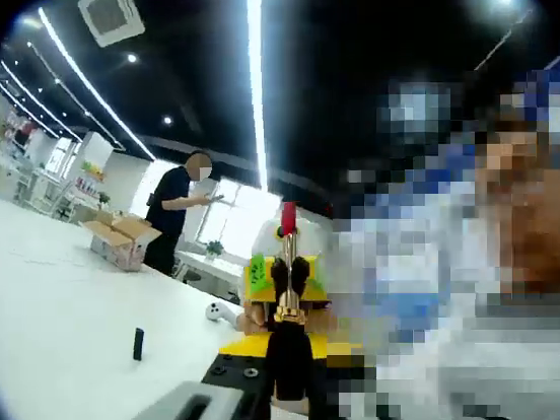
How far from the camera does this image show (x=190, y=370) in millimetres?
254

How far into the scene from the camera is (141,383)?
0.164m

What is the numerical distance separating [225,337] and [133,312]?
0.241 m

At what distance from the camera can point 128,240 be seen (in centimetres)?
63.0

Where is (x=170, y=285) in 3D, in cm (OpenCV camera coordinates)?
(-44.0, 29.1, 73.6)

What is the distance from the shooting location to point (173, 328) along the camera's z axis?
39.0 cm

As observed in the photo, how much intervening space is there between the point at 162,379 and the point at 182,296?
502mm

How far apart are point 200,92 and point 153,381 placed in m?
3.386

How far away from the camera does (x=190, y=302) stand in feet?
2.080

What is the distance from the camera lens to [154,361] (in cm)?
23.2

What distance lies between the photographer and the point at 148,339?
290mm

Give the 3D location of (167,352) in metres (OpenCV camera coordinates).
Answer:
(-0.205, 0.246, 0.279)

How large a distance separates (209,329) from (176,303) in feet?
0.540

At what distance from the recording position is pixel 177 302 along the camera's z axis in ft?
1.891

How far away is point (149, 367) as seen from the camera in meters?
0.209

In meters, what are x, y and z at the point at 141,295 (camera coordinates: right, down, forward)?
(-0.403, 0.234, 0.485)

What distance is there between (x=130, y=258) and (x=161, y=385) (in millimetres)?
602
